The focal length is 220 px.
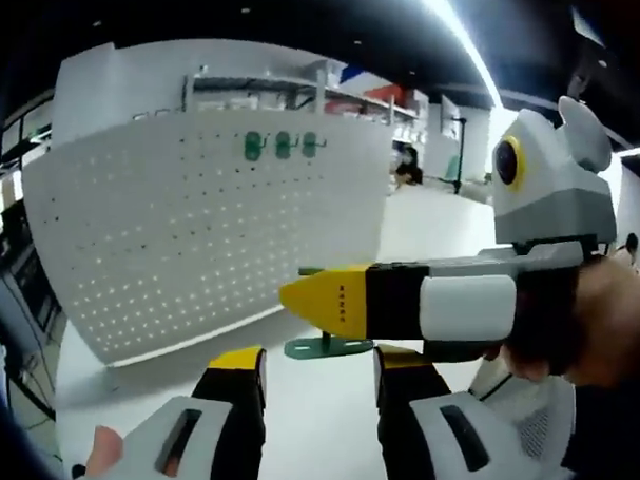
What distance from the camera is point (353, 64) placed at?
2867 mm

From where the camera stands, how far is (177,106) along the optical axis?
1812 millimetres

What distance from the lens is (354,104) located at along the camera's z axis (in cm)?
305.1

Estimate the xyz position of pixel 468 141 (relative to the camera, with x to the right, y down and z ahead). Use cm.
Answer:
(337.5, -223.2, 391.4)

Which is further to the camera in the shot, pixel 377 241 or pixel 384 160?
pixel 377 241

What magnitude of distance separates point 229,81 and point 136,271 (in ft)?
7.733

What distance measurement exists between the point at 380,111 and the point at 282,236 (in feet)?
12.725

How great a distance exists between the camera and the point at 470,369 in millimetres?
281

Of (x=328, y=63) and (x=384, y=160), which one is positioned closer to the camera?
(x=384, y=160)

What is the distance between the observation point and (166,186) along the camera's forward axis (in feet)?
0.765

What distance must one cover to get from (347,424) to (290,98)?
322.8 cm

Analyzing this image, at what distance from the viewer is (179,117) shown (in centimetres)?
21.0

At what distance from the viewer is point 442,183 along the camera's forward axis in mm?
1889

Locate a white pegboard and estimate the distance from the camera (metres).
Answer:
(188, 228), 0.273 metres

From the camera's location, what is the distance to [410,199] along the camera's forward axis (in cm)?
132.9

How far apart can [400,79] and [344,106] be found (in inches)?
65.83

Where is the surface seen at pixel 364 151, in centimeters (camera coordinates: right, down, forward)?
(9.3, -18.6, 43.9)

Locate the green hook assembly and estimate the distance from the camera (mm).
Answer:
(325, 346), 98 mm

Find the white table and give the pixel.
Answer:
[314, 439]

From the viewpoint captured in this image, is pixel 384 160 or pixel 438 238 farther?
pixel 438 238
